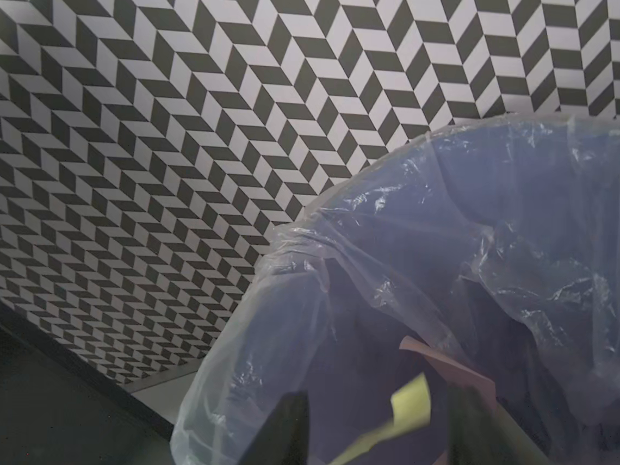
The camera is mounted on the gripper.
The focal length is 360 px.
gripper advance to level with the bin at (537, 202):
0.14m.
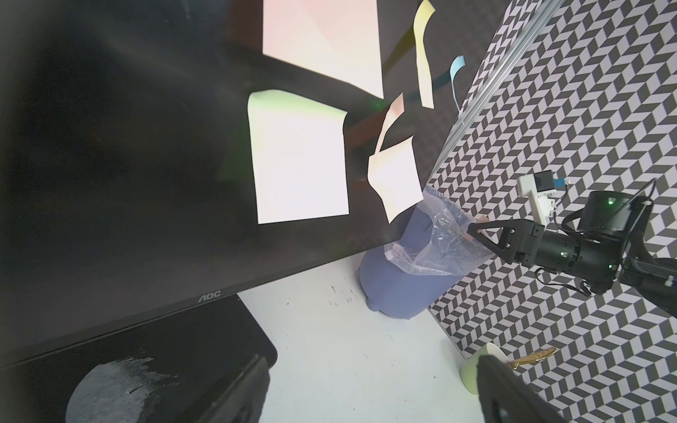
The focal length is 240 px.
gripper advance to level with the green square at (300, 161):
0.12m.
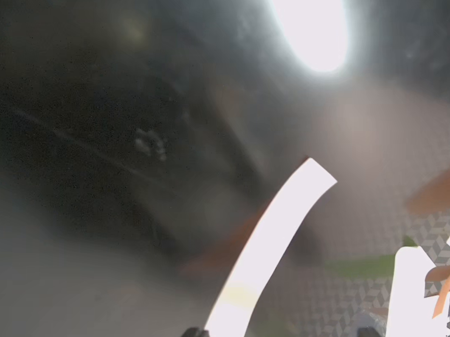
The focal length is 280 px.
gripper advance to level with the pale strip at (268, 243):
0.03m.
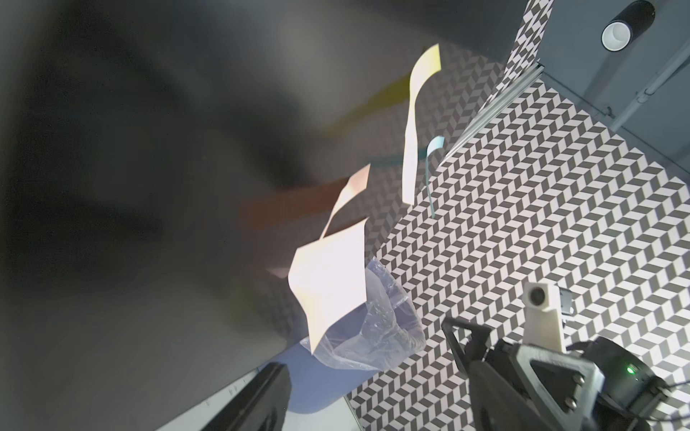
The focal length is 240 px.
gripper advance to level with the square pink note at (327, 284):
0.08m.
